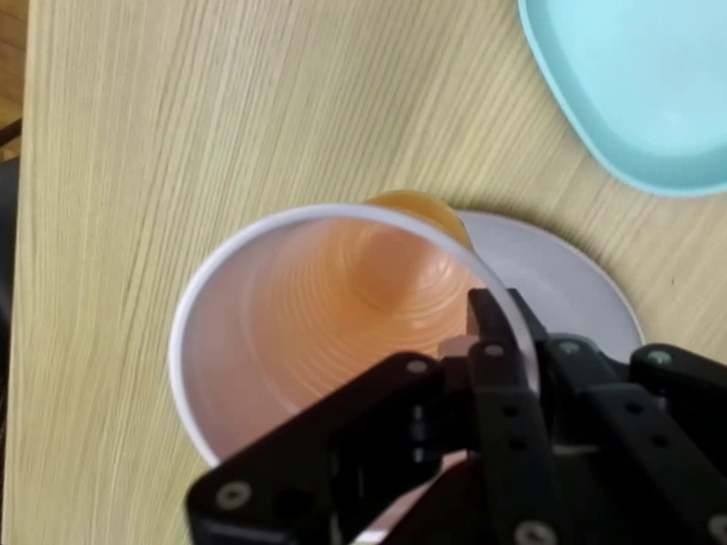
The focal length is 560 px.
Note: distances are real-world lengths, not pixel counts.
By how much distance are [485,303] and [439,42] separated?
0.703 ft

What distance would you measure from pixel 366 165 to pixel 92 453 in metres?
0.391

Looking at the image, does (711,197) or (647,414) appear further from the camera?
(711,197)

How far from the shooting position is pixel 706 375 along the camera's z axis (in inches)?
4.31

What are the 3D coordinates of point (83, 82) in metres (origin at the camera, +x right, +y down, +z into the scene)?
(-0.183, -0.125, 0.377)

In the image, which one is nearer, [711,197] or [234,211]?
[711,197]

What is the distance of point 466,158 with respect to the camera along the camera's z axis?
338mm

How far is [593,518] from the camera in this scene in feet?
0.263

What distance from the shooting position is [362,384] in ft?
0.378

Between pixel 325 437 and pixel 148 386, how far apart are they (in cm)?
42.4

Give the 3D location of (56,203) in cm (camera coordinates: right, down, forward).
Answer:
(-22.4, -5.0, 42.1)

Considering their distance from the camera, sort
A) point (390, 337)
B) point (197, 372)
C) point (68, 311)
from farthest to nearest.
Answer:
point (68, 311) > point (390, 337) > point (197, 372)

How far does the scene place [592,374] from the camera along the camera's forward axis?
0.113 metres

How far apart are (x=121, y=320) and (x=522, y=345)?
39.7 centimetres

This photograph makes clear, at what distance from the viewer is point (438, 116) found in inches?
13.06

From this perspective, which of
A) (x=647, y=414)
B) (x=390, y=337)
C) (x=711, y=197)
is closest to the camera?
(x=647, y=414)

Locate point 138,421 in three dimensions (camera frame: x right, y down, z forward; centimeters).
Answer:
(-19.7, 13.1, 50.0)

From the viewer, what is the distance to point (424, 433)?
122mm

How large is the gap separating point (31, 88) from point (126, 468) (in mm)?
338

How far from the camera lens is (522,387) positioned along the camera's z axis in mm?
104

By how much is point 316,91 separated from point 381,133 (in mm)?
47

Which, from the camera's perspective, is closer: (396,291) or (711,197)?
(396,291)

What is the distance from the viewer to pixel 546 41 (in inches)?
11.69
